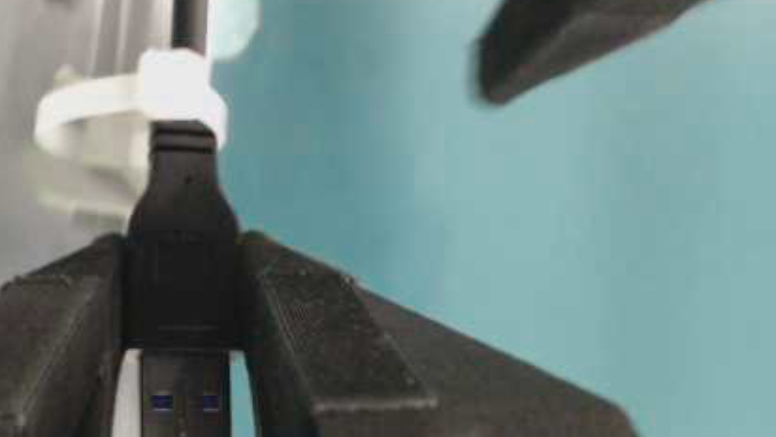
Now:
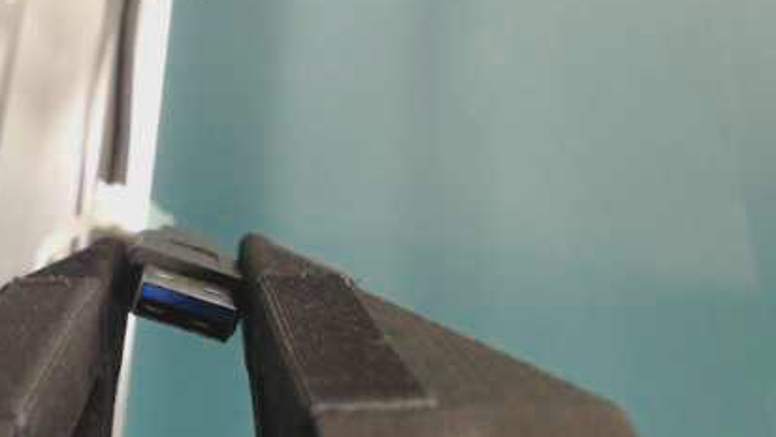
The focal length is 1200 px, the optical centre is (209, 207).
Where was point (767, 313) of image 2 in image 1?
out of view
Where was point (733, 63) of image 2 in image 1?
out of view
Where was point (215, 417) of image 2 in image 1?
hidden
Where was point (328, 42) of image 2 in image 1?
out of view
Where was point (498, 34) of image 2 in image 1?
out of view
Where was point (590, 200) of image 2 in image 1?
out of view
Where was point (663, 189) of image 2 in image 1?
out of view
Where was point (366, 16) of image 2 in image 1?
out of view
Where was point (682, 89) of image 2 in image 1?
out of view
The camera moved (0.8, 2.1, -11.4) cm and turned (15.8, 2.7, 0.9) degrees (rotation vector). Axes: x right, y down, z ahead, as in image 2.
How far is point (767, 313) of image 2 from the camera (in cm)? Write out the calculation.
Match in image 1: out of view, so can't triangulate
Estimated depth ~ 36.4 cm
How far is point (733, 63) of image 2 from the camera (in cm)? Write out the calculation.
Match in image 1: out of view, so can't triangulate
Estimated depth ~ 40.9 cm
